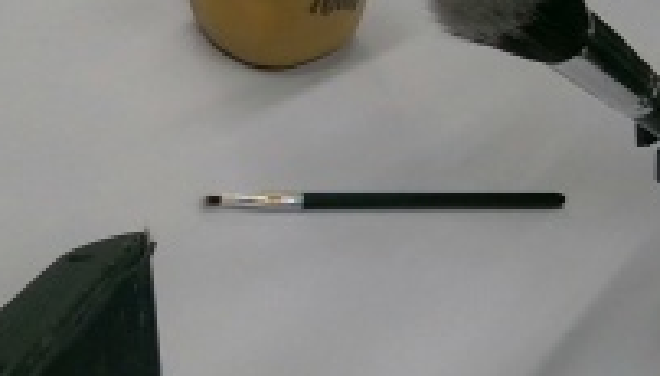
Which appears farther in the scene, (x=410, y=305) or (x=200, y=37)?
(x=200, y=37)

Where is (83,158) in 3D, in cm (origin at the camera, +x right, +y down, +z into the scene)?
(-9.2, -1.1, 26.9)

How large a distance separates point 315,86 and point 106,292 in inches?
10.09

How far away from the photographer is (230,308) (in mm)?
228

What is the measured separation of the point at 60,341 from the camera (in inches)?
2.82

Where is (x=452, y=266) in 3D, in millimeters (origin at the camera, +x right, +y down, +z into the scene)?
(45, 29, 260)

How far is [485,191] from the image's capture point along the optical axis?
0.297 m

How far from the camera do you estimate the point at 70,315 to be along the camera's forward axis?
0.076 metres

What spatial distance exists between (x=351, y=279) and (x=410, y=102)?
0.386 feet

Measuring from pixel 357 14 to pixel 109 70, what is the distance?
118 mm

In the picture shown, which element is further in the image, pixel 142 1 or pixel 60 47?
pixel 142 1

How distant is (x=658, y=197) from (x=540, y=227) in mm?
70

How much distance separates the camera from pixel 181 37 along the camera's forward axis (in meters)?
0.342

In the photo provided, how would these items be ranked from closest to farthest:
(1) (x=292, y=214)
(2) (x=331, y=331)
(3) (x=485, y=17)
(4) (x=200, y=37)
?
(3) (x=485, y=17), (2) (x=331, y=331), (1) (x=292, y=214), (4) (x=200, y=37)

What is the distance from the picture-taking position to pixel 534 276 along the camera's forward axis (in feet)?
0.866

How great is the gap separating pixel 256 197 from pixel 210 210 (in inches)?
0.69

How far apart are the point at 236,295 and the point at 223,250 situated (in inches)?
0.81

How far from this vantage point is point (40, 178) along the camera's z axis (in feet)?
0.843

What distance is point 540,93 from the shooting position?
36.3 centimetres

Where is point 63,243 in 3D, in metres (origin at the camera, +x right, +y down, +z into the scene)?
(-0.088, 0.019, 0.237)

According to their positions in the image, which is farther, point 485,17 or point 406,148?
point 406,148

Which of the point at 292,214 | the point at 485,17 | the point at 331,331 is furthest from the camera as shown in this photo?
the point at 292,214

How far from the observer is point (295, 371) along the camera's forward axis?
21.4 cm
